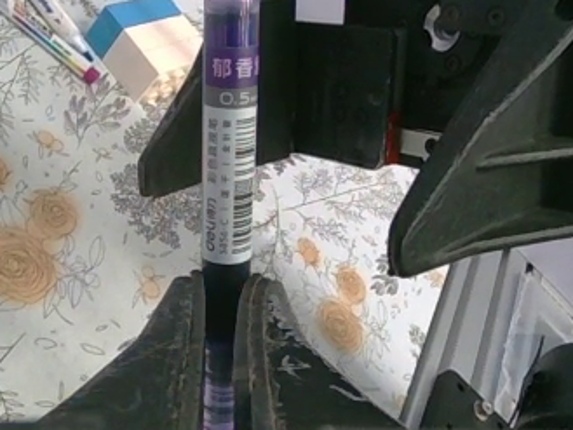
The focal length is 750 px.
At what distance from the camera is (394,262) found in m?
0.176

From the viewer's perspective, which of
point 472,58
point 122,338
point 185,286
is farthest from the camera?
point 122,338

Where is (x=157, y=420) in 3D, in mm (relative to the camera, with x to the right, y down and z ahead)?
(-13, 21, 77)

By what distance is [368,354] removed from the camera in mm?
503

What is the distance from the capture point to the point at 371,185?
2.033 ft

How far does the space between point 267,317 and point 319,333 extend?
0.372 m

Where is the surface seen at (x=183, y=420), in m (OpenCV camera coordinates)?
(-0.011, 0.022, 0.078)

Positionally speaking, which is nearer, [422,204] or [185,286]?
[185,286]

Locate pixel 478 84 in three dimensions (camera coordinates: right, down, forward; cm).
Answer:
(4.7, -3.3, 19.0)

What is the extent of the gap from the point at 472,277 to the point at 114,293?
0.344m

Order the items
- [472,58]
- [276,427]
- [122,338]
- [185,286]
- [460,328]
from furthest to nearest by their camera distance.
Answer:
[460,328]
[122,338]
[472,58]
[185,286]
[276,427]

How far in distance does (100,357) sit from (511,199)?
237 millimetres

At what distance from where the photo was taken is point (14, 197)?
1.271 ft

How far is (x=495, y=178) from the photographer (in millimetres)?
197

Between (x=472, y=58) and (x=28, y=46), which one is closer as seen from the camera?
(x=472, y=58)

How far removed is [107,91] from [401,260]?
34.6cm

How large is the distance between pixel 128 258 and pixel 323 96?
188mm

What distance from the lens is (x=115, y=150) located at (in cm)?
45.4

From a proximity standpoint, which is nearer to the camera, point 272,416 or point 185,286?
point 272,416

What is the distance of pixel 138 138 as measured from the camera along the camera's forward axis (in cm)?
47.4

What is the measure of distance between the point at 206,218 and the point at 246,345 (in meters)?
0.038

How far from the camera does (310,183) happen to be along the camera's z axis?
566 millimetres

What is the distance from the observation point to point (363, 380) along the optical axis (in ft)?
1.593
